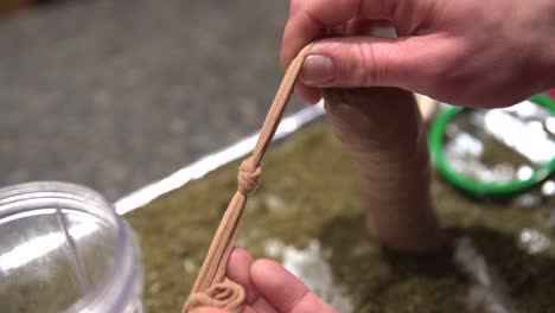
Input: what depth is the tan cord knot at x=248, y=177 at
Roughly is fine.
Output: The estimated depth of the tan cord knot at x=248, y=177 from the camera is 365 mm.
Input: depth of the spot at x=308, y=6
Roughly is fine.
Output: The spot at x=308, y=6 is at a depth of 356 mm.
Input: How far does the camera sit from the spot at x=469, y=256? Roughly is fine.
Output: The spot at x=469, y=256 is at a depth of 450 mm.
